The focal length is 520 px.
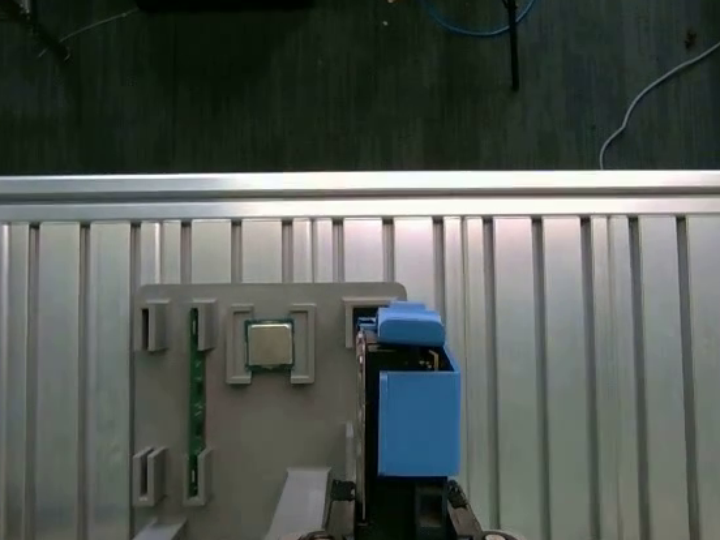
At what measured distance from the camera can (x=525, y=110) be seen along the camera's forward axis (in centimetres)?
125.1

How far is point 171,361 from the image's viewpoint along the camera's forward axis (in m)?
0.390

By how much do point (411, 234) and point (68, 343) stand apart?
0.280 meters

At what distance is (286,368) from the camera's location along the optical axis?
38.4cm

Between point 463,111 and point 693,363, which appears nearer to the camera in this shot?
point 693,363

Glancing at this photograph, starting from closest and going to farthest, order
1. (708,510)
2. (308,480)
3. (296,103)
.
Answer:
(308,480), (708,510), (296,103)

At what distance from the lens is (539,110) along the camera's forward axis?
125.2 centimetres

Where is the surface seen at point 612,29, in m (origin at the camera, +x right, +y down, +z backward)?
(0.627, -0.598, -1.272)

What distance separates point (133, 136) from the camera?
123.8 centimetres

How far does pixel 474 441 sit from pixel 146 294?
0.277m

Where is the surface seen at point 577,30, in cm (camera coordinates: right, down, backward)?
(53.7, -59.2, -126.8)

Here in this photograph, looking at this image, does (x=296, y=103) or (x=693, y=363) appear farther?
(x=296, y=103)

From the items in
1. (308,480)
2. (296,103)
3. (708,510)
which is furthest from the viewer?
(296,103)

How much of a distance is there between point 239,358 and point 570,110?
3.787 feet

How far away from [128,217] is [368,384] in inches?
13.29

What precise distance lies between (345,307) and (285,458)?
12.3 centimetres

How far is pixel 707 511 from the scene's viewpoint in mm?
396

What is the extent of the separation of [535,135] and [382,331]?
123.9 cm

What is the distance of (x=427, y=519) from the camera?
12.2cm

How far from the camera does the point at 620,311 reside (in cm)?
40.7

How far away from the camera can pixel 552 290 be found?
0.407m

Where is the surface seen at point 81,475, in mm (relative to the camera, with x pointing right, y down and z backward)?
(-214, 158, -392)

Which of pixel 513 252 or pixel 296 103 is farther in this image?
pixel 296 103
